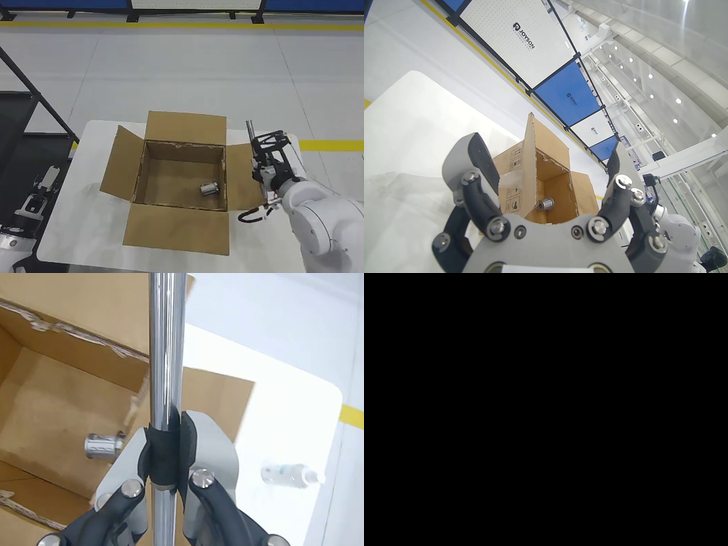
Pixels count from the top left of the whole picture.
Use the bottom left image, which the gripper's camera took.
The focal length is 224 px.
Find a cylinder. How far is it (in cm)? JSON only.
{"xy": [100, 445], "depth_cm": 36.4}
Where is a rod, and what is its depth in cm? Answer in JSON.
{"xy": [167, 291], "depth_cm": 9.2}
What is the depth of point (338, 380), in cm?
115.8
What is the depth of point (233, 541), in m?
0.07
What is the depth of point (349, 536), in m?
0.99
